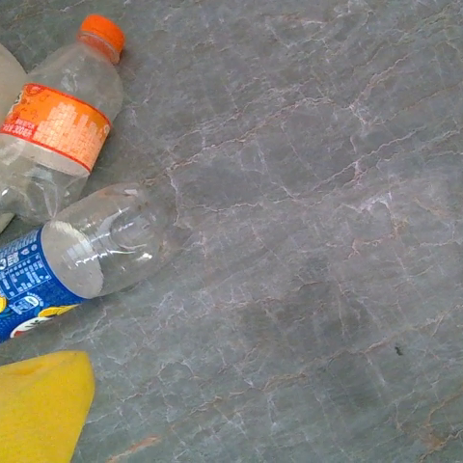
Using the blue-labelled bottle at [111, 240] as the anchor, say whether the blue label is right or left of it in the image.
Options: right | left
Answer: left
Hey, can you tell me whether the gripper is to the left of the orange-banded bottle at [34, 169]?
Options: No | Yes
Answer: No
Which direction on screen, down or up, brings the blue-labelled bottle at [111, 240] to the orange-banded bottle at [34, 169]?
Options: down | up
Answer: up
quick one: in the image, would the orange-banded bottle at [34, 169] go down or up to get to the blue label?
Options: down | up
Answer: down
Hey, if I nudge the gripper 300 mm forward, are the fingertips going to end up past the blue label?
Options: No | Yes
Answer: Yes
